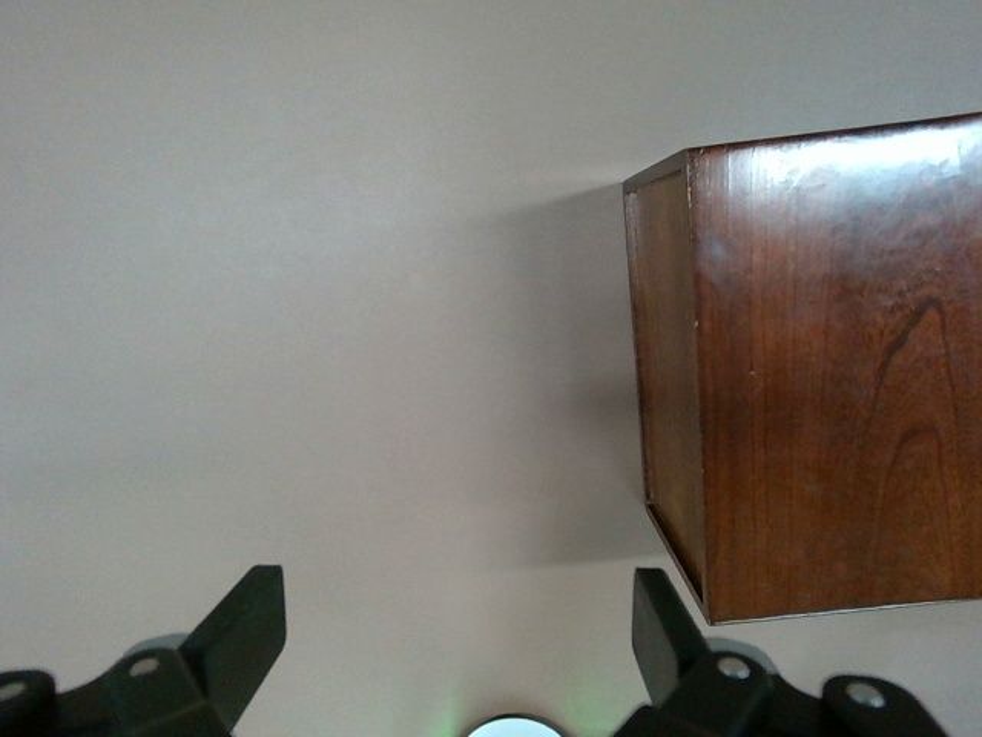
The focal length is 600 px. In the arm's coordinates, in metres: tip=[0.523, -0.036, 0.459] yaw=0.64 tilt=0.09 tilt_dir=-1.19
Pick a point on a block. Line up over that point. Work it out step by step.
Block: at (806, 267)
Spot straight below the gripper: (496, 358)
Gap right in the picture ≈ 0.211 m
Gap up in the picture ≈ 0.088 m
Picture right, in the arm's axes = (cos(yaw), sin(yaw)) = (cos(0.64), sin(0.64)) = (0.802, 0.597)
Picture up, in the arm's axes = (-sin(yaw), cos(yaw)) = (-0.597, 0.802)
Move = gap right · picture right + gap up · picture up = 0.211 · (0.802, 0.597) + 0.088 · (-0.597, 0.802) = (0.117, 0.197) m
New position = tip + move = (0.523, -0.036) + (0.117, 0.197) = (0.640, 0.161) m
Distance to move = √(0.117² + 0.197²) = 0.229 m
Lined up before moving (within 0.02 m)? 0.229 ≥ 0.02, so no
